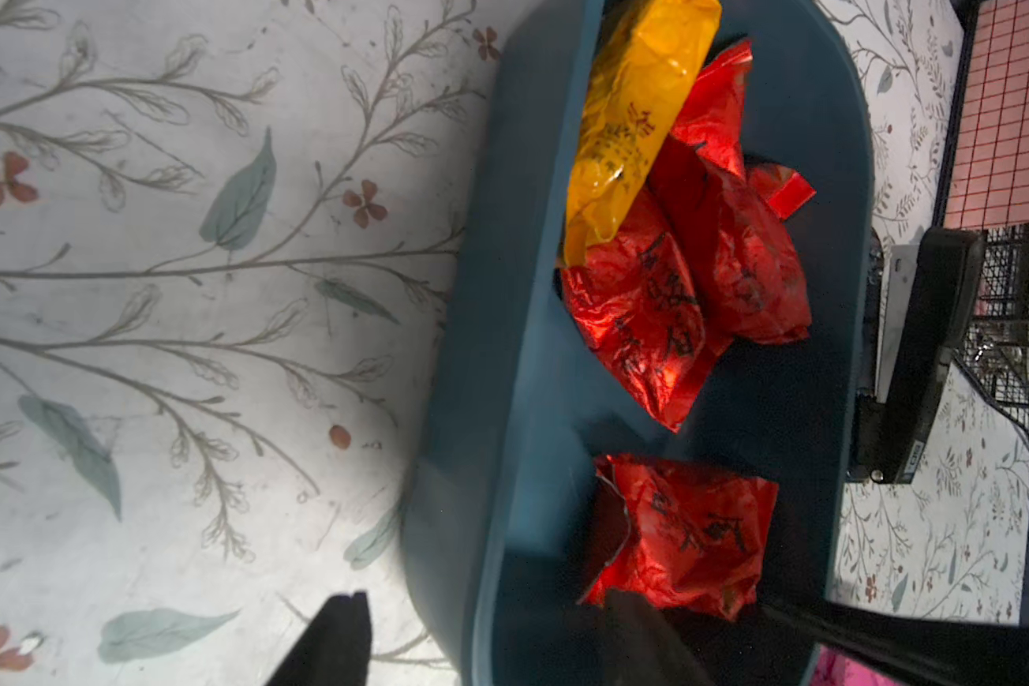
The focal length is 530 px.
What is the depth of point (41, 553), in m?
0.126
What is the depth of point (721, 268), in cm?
17.4
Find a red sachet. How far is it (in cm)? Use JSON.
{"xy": [681, 519], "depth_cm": 19.6}
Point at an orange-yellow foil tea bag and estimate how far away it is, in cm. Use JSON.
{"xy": [649, 61], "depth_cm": 15.1}
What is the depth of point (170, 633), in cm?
14.0
